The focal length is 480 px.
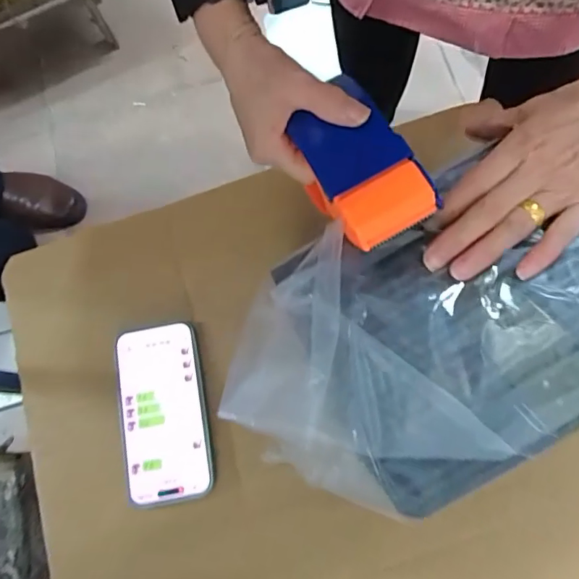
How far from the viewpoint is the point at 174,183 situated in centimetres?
92.6

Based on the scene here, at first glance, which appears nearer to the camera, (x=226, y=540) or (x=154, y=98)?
(x=226, y=540)

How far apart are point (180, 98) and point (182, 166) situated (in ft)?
0.497

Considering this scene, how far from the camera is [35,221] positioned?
0.865m

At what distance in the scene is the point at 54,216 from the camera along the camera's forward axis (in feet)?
2.900

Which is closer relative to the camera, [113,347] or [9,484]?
[113,347]

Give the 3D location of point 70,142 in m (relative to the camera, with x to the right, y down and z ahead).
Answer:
(-0.435, -0.291, 0.952)

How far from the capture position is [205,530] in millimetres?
424

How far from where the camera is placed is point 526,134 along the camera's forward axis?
300 millimetres

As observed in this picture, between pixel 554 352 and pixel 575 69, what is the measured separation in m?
0.421

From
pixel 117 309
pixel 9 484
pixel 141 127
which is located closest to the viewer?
pixel 117 309

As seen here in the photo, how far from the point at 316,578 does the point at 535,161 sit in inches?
14.80

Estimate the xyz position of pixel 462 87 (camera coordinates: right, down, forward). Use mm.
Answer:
(341, -400, 948)

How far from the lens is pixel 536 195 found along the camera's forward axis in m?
0.297

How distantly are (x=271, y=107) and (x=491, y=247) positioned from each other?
0.173 m

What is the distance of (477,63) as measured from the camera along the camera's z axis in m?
0.934

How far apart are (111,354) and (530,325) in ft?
1.199

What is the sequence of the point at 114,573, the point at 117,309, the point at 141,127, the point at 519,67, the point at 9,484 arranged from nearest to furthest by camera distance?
the point at 114,573 < the point at 117,309 < the point at 519,67 < the point at 9,484 < the point at 141,127

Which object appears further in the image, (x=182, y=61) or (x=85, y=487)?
(x=182, y=61)

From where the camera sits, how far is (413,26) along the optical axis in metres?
0.510

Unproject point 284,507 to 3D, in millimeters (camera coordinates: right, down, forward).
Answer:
(-4, 199, 437)

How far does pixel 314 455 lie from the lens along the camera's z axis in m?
0.267

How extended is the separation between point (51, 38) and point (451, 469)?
1151 millimetres
